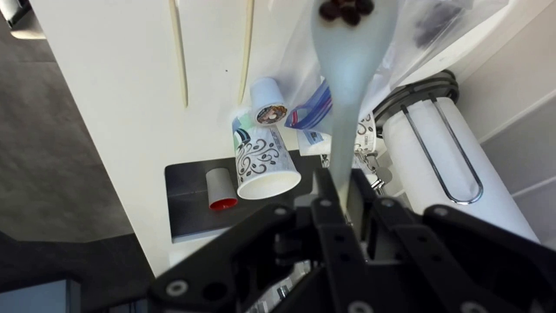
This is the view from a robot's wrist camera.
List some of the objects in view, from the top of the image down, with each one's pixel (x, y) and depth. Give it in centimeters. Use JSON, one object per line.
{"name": "coffee bean", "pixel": [349, 14], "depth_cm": 15.3}
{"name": "paper towel holder", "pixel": [444, 84], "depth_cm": 49.7}
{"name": "patterned paper cup", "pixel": [365, 137], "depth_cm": 47.6}
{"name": "patterned paper cup", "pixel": [265, 168], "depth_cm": 39.8}
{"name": "small red-lined cup", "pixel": [222, 195], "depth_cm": 94.1}
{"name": "white paper towel roll", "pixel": [496, 206], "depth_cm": 41.4}

